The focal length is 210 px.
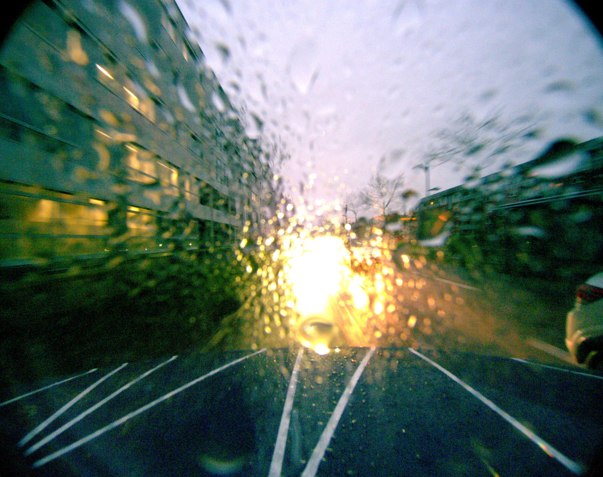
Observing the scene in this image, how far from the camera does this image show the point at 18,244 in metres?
7.11

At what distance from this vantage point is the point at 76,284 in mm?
6396

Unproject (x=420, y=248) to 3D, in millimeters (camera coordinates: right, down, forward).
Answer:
(8533, 570, 15407)

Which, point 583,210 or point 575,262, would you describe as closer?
point 575,262

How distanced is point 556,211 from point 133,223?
20.3m

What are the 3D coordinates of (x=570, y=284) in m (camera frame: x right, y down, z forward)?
(2.57, 0.41, 2.03)

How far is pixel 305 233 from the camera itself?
52.5m

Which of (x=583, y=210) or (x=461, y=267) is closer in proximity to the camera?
(x=583, y=210)

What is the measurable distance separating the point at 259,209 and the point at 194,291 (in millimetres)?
39195

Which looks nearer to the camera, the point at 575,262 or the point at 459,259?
the point at 575,262

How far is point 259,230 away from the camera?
143 ft

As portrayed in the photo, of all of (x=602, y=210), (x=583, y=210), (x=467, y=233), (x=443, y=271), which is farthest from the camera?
(x=467, y=233)

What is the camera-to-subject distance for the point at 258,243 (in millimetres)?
43032

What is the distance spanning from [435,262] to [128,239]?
17018 mm

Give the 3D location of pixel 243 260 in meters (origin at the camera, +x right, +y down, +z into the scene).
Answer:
(-3.50, 1.20, 12.61)

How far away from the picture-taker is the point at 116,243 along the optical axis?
1065 cm

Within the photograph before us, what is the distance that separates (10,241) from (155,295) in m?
6.24

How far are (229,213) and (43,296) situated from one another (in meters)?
22.5

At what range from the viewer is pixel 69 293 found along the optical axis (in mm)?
5343

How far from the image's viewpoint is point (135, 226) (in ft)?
44.7

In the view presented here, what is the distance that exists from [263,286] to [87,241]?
28.0 feet

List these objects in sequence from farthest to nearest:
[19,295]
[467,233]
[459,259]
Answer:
[467,233], [459,259], [19,295]

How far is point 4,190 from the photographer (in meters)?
8.35
